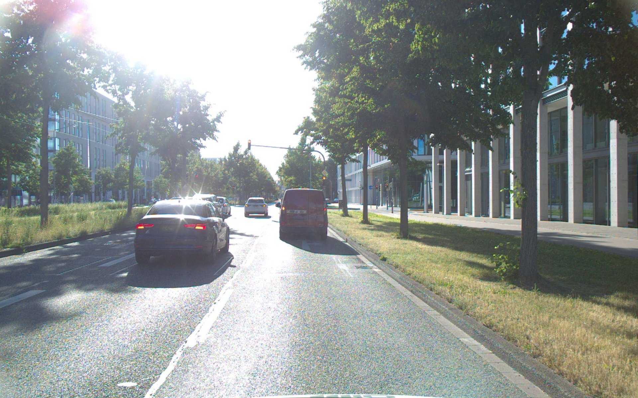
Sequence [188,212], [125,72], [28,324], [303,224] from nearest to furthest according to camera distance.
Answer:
[28,324], [188,212], [303,224], [125,72]

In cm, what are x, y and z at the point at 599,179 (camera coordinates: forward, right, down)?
(3200, 1644, -90)

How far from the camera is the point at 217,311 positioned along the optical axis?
6.83 m

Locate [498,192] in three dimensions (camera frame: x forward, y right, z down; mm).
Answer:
(39219, 12743, -258)

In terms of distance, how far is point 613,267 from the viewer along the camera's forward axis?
35.4 feet

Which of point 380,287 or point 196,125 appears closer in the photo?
point 380,287

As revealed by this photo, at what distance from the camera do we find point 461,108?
16.7 metres

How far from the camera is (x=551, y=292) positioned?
316 inches

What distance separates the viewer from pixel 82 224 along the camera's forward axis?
1930 cm

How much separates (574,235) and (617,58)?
393 inches

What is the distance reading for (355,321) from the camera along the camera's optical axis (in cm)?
643

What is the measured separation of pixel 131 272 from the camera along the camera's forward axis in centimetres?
1035

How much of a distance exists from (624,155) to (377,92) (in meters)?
13.0

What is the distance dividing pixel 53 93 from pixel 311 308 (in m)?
15.2

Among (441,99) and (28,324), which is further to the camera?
(441,99)

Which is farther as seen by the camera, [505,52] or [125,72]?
[125,72]

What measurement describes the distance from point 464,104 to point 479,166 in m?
27.3

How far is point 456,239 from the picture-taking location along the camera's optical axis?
1702 centimetres

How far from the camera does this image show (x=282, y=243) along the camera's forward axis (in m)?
17.3

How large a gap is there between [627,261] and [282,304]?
26.5 ft

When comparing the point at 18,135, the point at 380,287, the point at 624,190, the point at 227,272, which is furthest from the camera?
the point at 18,135

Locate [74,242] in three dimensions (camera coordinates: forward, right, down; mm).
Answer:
(16371, -7614, 1377)

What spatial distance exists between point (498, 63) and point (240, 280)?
276 inches
